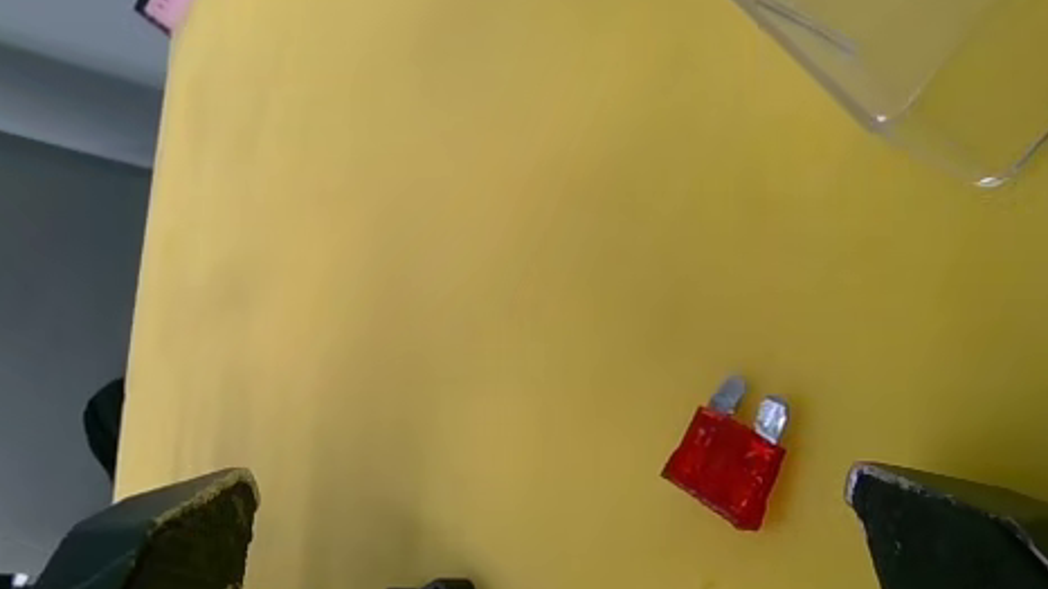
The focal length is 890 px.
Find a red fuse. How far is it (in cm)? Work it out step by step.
Pixel: (725, 461)
Endpoints: (708, 504), (768, 398)
Apparent size = sqrt((768 - 708)**2 + (504 - 398)**2) = 122 px
Physical size ~ 1.7 cm
Depth = focal length * physical size / apparent size = 890 * 1.7 / 122 = 12.4 cm
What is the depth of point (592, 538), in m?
0.158
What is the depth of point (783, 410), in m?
0.123
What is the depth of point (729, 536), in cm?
12.9
